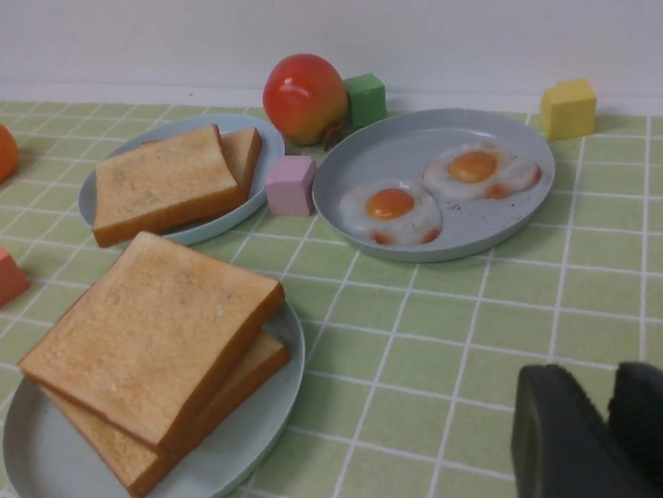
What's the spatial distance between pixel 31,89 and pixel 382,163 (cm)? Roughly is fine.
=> 52 cm
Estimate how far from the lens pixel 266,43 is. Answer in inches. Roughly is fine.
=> 26 in
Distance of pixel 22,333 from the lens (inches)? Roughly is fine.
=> 19 in
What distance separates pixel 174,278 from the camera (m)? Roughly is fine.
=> 0.40 m
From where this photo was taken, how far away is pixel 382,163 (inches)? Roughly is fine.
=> 21 in
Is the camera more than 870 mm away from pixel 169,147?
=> No
